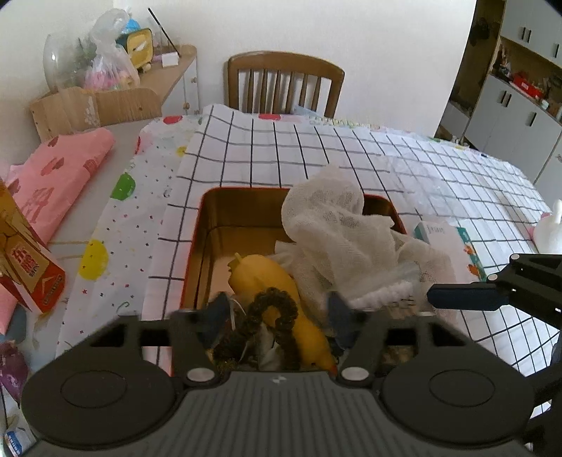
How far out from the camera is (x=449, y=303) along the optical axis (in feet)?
0.46

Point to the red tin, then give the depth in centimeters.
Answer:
[195, 248], 19.3 centimeters

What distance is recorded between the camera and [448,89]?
1025 mm

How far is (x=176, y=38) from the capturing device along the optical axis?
30.02 inches

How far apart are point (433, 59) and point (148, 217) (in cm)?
137.3

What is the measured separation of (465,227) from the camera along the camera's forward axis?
0.32 m

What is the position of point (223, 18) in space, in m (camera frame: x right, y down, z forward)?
(-0.208, -0.822, 0.734)

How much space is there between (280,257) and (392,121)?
50.04 inches

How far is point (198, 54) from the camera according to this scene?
838 millimetres

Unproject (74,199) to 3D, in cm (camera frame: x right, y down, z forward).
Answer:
(-28.0, -4.8, 27.9)

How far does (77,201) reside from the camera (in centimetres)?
28.2

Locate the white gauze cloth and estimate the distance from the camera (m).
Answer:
[334, 229], 0.188 m

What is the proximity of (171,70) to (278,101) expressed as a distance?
496 millimetres

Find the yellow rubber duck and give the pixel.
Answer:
(272,281)

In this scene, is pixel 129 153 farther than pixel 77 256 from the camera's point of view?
Yes

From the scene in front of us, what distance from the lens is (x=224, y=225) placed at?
25.9cm

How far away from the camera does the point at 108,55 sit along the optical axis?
0.38 meters

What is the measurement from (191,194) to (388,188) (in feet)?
0.89

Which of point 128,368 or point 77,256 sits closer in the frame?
point 128,368

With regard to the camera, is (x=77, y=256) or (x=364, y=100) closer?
(x=77, y=256)
